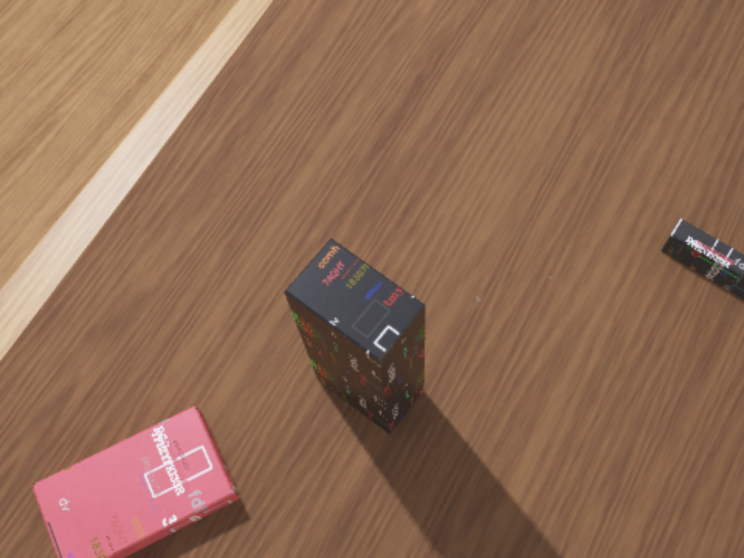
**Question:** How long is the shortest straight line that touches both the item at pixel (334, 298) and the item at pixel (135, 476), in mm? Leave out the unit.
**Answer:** 52

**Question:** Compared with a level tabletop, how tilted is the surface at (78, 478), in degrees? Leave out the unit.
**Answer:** 0

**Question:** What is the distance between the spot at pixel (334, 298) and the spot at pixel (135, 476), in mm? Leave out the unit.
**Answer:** 141

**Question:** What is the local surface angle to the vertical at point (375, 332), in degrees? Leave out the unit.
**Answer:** 90

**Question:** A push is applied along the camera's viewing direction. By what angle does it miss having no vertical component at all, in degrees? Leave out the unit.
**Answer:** 68

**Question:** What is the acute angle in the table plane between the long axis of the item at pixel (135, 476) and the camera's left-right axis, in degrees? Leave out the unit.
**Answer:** 26

